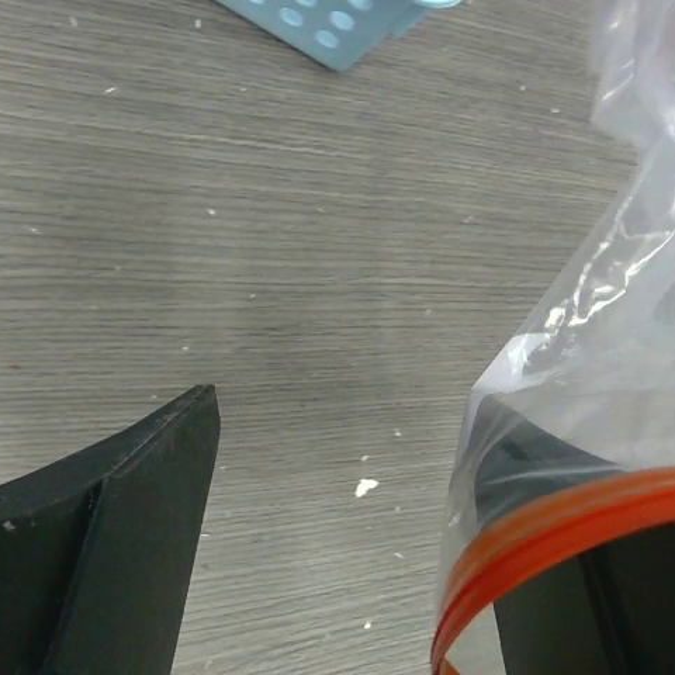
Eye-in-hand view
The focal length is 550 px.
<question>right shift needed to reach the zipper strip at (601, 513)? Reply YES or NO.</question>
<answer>YES</answer>
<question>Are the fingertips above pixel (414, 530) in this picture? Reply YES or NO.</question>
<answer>YES</answer>
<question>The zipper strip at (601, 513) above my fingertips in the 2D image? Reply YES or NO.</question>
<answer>NO</answer>
